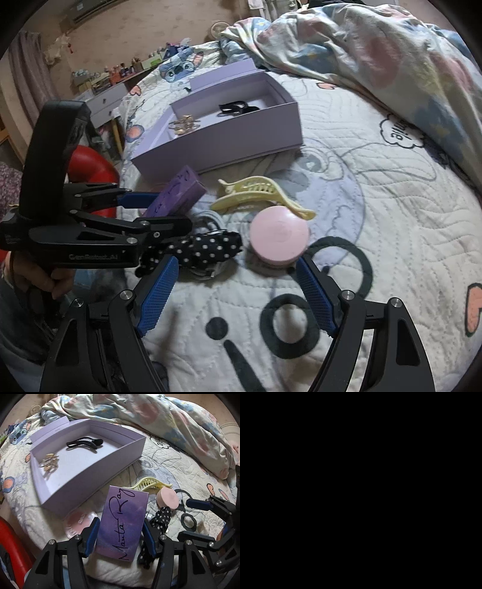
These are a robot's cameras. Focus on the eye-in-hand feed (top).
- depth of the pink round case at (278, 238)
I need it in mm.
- About 145 mm.
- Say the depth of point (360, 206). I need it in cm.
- Point (360, 206) sits about 16.0 cm away.
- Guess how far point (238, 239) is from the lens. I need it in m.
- Somewhere near 0.147 m.
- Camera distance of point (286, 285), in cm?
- Depth: 13.7 cm.
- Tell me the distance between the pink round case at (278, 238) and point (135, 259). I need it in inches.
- Straight line: 4.2 in.
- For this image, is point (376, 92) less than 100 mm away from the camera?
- no
